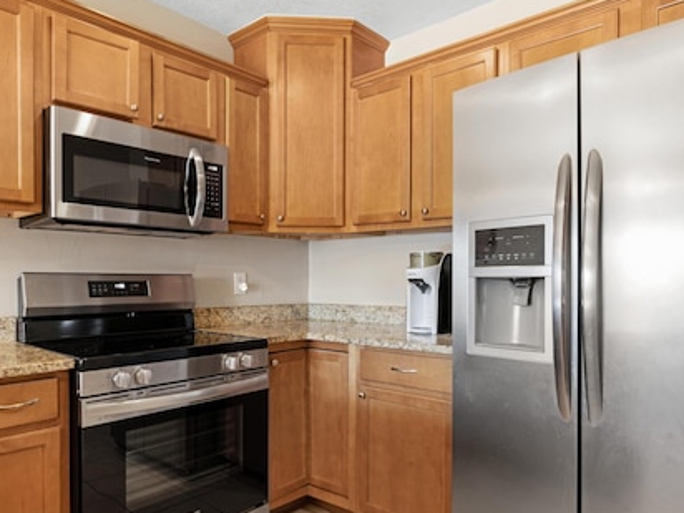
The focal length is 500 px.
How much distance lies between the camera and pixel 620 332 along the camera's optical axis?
4.38 feet

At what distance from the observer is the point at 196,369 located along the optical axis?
6.24 ft

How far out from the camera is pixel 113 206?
6.51 feet

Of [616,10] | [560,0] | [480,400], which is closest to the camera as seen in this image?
[480,400]

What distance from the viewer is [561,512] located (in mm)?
1414

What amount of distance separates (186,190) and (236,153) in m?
0.41

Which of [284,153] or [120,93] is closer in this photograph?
[120,93]

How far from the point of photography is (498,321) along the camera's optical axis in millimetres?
1641

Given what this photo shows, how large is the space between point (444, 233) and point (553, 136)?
45.0 inches

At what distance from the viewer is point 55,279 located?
6.83 feet

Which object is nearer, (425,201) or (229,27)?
(425,201)

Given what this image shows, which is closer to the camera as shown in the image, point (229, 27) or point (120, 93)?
point (120, 93)

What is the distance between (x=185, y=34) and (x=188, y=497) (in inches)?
89.7

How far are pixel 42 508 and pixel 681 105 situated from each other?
2.17m

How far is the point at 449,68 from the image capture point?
2.34 m

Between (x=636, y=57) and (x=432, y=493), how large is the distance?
166 centimetres

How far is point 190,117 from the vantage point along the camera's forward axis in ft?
7.68

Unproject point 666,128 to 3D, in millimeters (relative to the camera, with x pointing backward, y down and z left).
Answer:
(-1296, -324, -828)

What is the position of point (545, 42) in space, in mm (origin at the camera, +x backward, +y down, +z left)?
(-2073, -865, -824)

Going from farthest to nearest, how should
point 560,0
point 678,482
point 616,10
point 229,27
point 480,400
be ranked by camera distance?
point 229,27 > point 560,0 > point 616,10 > point 480,400 > point 678,482

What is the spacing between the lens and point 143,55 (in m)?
2.17

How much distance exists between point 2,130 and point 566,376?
2021 millimetres

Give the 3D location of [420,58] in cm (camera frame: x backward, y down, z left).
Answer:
(-243, -94, -38)
